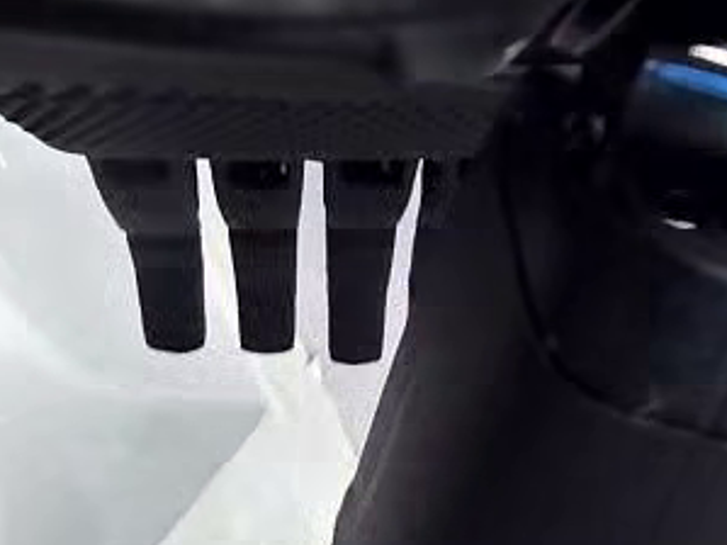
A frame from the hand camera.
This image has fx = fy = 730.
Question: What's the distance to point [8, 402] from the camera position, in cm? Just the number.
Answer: 37.9

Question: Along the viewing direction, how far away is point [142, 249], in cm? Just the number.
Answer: 12.6

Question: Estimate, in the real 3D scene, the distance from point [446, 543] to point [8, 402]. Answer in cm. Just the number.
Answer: 37.4

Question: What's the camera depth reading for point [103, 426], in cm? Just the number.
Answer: 39.8

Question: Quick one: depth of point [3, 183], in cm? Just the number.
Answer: 42.2

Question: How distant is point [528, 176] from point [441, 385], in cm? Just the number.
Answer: 1.8

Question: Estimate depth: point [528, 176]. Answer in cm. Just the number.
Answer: 5.4

